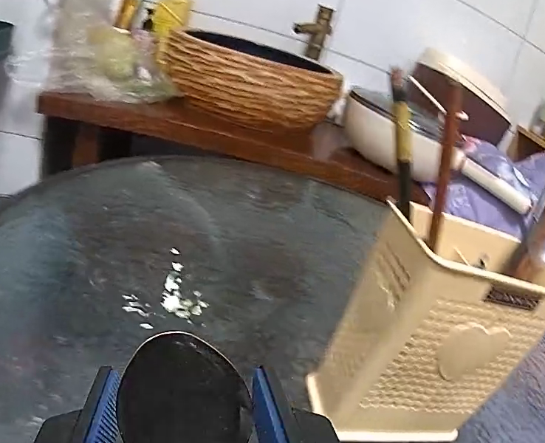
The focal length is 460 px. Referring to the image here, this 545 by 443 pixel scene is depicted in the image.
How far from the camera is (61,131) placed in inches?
33.38

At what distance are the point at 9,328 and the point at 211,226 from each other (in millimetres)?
265

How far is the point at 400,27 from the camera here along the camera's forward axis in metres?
1.19

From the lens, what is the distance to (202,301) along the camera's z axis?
1.260 ft

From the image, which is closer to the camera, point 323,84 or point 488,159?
point 323,84

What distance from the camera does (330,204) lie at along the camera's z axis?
2.250ft

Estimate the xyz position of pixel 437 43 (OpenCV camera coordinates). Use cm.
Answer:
(50.6, -52.7, 121.5)

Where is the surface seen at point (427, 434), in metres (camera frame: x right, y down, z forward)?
(0.130, 0.163, 0.318)

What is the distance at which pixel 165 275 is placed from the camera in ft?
1.31

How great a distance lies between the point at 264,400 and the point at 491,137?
1.20 m

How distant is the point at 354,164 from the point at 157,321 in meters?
0.65

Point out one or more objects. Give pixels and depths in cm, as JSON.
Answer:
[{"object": "metal spoon", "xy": [182, 405], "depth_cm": 11.1}]

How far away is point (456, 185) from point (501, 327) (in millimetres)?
742

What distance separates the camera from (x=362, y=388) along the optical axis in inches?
10.73

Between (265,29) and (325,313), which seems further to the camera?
(265,29)

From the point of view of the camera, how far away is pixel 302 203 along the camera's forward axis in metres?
0.65

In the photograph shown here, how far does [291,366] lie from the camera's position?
1.144 feet

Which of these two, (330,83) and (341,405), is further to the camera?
(330,83)
